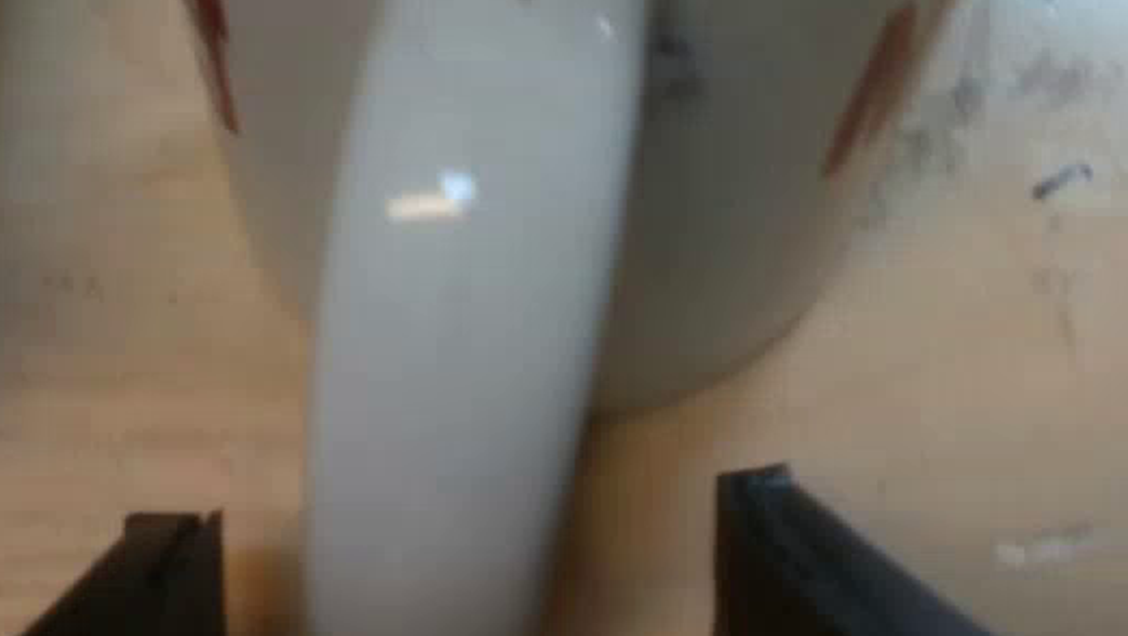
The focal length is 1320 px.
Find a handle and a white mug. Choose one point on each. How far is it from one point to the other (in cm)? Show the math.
Handle: pixel (472, 252), depth ≈ 7.3 cm
White mug: pixel (569, 24), depth ≈ 7.9 cm
Difference across the image ≈ 1.5 cm
Depth difference = 7.9 − 7.3 = 0.6 cm
Distance = √(difference across the image² + depth difference²) = √(1.5² + 0.6²) = 1.6 cm
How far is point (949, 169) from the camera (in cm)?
17.9
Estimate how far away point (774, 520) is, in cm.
10.9
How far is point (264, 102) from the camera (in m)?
0.121
